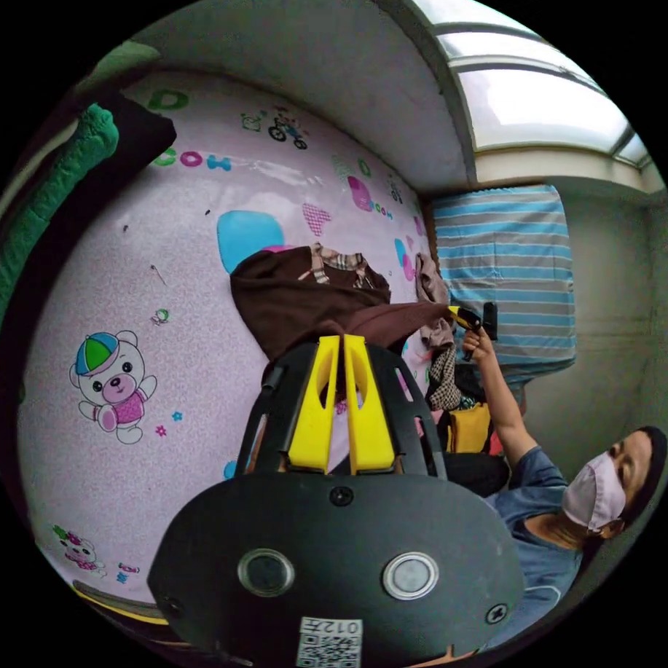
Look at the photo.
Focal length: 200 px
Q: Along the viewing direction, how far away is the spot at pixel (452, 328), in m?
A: Roughly 1.057 m.
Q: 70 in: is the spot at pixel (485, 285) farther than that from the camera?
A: No
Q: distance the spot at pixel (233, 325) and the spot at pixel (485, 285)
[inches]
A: It's about 55.7 in.
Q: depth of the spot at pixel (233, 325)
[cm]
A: Looks like 30.7 cm.
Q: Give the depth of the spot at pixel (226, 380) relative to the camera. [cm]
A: Approximately 29.4 cm.
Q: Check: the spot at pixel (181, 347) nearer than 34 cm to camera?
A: Yes
